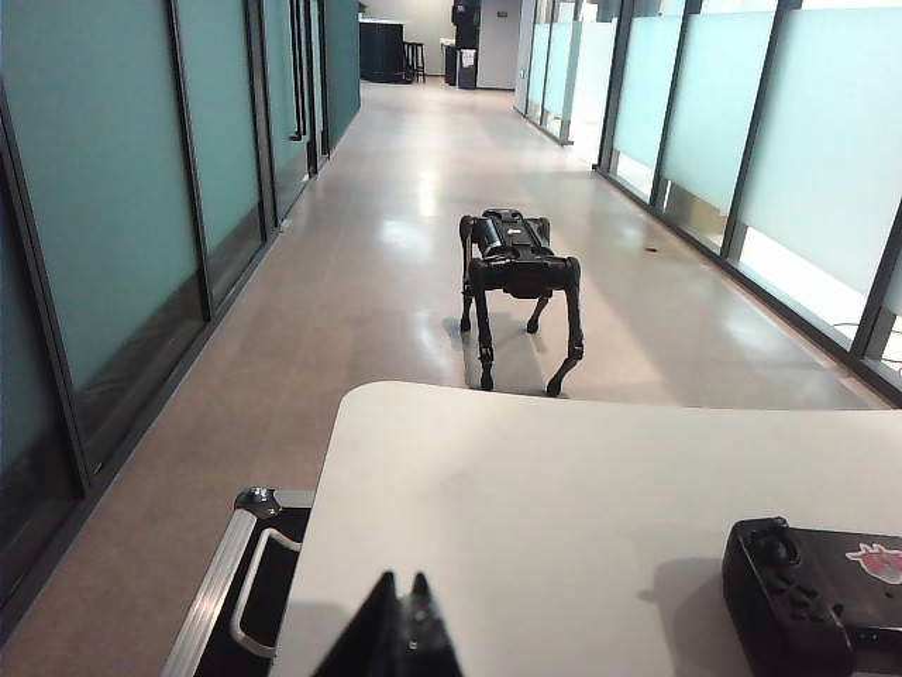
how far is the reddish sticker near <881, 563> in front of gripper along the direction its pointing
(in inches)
About 8.6 inches.
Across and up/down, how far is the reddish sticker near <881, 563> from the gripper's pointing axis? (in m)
In the end effector's frame, pointing the fingers straight at the reddish sticker near <881, 563> calls for a shift of 0.266 metres right and 0.234 metres down.
